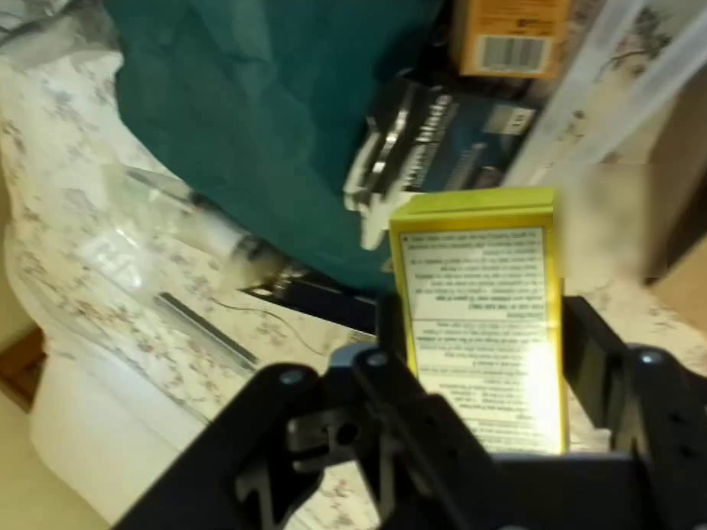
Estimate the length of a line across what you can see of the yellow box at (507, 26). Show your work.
True size: about 5.7 cm
Edge pixels: (452, 25), (566, 29)
Size in pixels = sqrt((566 - 452)^2 + (29 - 25)^2) = 114 px
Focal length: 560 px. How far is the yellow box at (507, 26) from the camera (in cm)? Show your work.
Distance from the camera = focal length * true size / size in pixels = 560 * 5.7 / 114 = 28.0 cm
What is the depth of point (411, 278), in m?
0.166
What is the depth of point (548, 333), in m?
0.159
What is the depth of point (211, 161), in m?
0.375
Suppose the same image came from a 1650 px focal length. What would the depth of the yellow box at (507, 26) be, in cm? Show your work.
Distance from the camera = focal length * true size / size in pixels = 1650 * 5.7 / 114 = 82.5 cm
